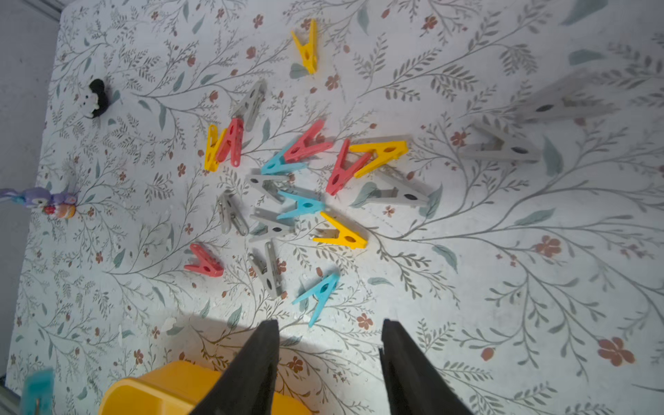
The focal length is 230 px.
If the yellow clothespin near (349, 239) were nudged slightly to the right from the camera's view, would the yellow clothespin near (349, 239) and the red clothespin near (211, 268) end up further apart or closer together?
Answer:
further apart
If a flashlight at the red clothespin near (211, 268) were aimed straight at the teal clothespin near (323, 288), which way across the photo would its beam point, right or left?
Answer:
right
